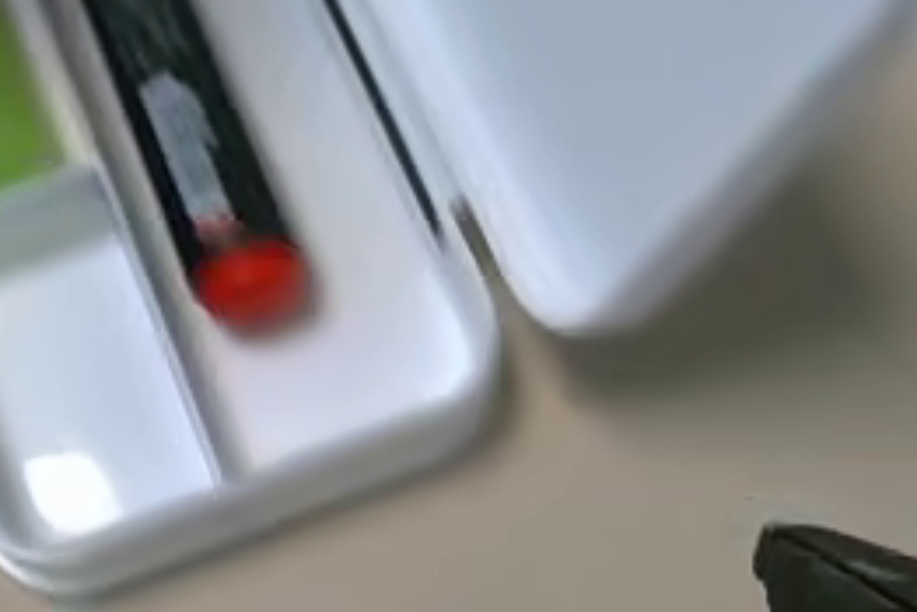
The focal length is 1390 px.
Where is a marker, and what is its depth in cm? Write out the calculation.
Pixel: (218, 201)
Edges: (104, 52), (194, 13)
Size in pixels = sqrt((194 - 104)**2 + (52 - 13)**2) = 98 px
Actual size ~ 1.6 cm
Depth = focal length * actual size / size in pixels = 1390 * 1.6 / 98 = 22.7 cm
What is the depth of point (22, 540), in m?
0.213
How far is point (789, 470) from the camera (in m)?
0.208
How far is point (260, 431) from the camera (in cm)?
21.4
